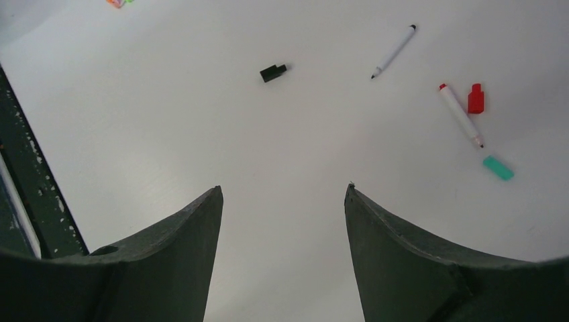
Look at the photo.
Q: how far left-right is the white pen at (409, 33) relative to the hand
Report lengths in centimetres.
A: Roughly 15.6cm to the right for the white pen at (409, 33).
Q: In gripper-forward terms, how far away is the white pen at (409, 33) from the tips? Report lengths in centimetres.
A: Around 27.0cm forward.
